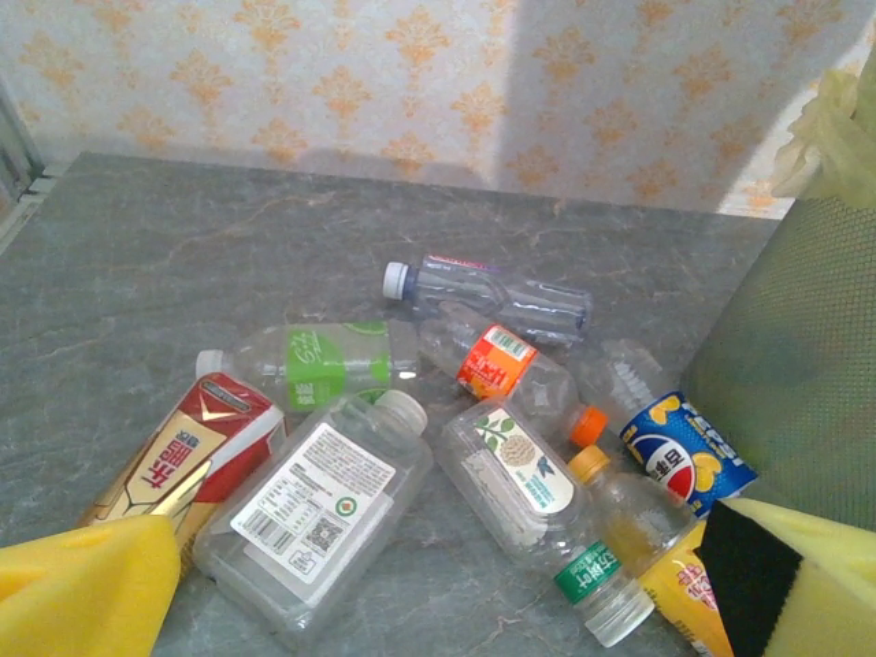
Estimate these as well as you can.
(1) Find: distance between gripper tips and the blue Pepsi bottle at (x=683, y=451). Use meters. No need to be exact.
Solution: 0.33 m away.
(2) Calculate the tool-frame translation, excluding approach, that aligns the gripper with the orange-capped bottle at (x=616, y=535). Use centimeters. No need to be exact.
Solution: Move 11 cm right and 20 cm down.
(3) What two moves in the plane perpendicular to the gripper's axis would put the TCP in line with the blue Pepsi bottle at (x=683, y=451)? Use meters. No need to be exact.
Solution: You'd move 0.17 m right and 0.16 m down.
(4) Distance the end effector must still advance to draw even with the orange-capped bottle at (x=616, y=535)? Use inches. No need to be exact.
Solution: 7 in along the approach axis.
